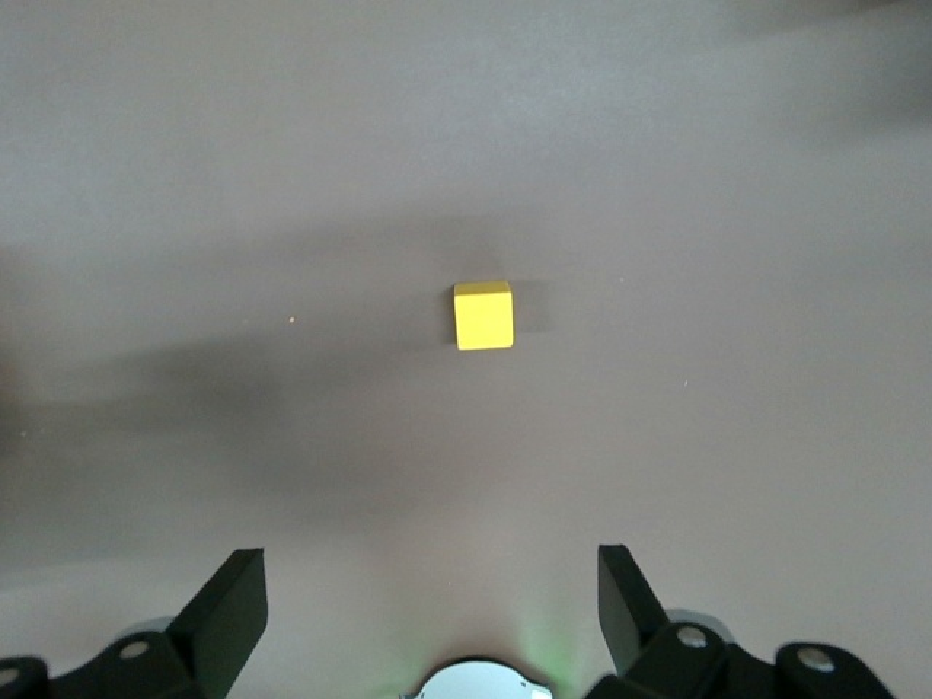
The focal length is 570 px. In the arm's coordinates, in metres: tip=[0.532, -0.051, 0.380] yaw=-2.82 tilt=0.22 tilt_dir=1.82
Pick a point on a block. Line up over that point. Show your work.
Block: at (481, 313)
Where the gripper would land: (459, 288)
Error right in the picture ~ 0.019 m
Error up in the picture ~ -0.018 m
Picture right, in the arm's axes = (cos(yaw), sin(yaw)) = (cos(-2.82), sin(-2.82)) = (-0.949, -0.316)
Picture up, in the arm's axes = (-sin(yaw), cos(yaw)) = (0.316, -0.949)
Move = error right * picture right + error up * picture up = 0.019 * (-0.949, -0.316) + (-0.018) * (0.316, -0.949) = (-0.024, 0.011) m
Goal = tip + move = (0.532, -0.051) + (-0.024, 0.011) = (0.508, -0.040) m
Distance to move = sqrt((-0.024)**2 + 0.011**2) = 0.026 m
Lined up before moving (within 0.02 m)? 0.026 >= 0.02, so no
